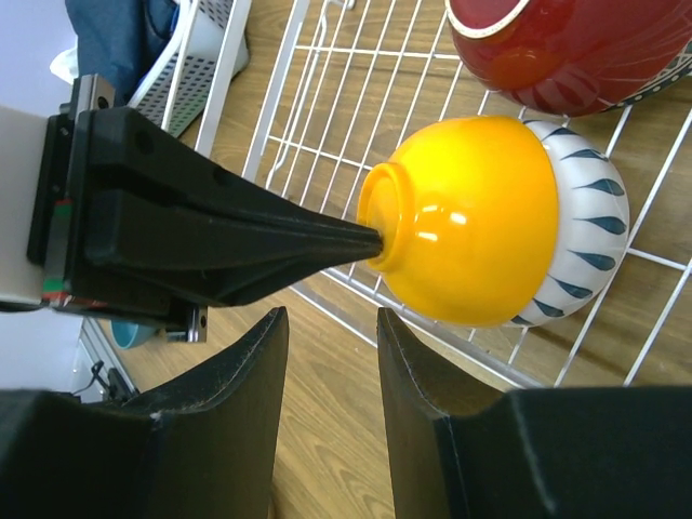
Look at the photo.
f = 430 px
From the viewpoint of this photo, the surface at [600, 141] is 25.4cm away.
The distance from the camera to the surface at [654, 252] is 23.2cm.
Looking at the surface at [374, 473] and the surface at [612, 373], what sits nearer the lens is the surface at [612, 373].
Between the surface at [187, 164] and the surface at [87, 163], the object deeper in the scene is the surface at [187, 164].
